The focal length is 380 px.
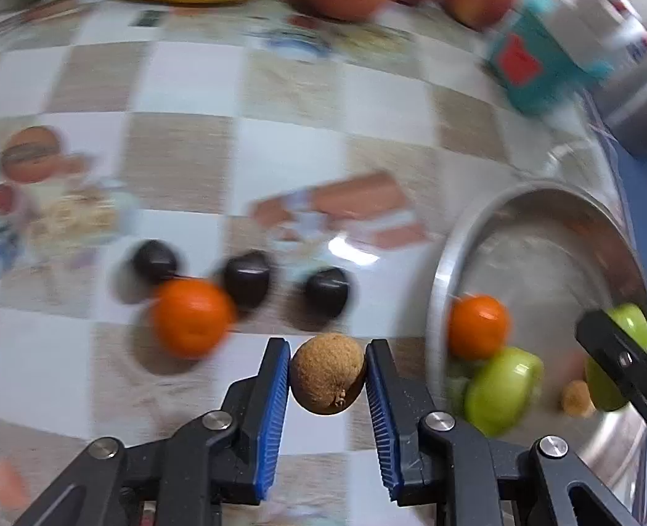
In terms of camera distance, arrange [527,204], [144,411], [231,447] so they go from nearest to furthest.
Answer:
[231,447], [144,411], [527,204]

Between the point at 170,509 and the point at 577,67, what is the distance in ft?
1.06

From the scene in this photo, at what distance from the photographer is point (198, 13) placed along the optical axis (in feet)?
0.72

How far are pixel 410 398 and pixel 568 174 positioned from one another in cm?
28.5

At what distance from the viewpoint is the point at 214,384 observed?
17.0 cm

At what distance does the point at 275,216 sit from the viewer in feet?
0.65

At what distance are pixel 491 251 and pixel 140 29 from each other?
0.927 feet

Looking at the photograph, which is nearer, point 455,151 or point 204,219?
point 204,219

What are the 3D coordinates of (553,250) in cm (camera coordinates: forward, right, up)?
(24.1, 16.8, 0.8)

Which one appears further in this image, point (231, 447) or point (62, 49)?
point (62, 49)

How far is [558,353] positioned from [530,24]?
0.814 feet

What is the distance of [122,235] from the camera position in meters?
0.18

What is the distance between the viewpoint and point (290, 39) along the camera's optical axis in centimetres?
23.1

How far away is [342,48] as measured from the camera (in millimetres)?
240

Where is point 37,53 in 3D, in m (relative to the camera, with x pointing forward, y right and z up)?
(0.182, -0.206, 0.148)

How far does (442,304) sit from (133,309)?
0.492 feet

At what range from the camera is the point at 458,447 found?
70mm

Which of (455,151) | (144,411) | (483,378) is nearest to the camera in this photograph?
(144,411)

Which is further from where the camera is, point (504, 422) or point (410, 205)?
point (410, 205)

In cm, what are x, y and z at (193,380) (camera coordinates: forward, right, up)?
(16.8, -6.2, -5.6)

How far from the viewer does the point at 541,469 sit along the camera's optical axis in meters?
0.06

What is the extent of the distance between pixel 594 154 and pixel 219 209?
348 mm

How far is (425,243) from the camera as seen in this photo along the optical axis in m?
0.22
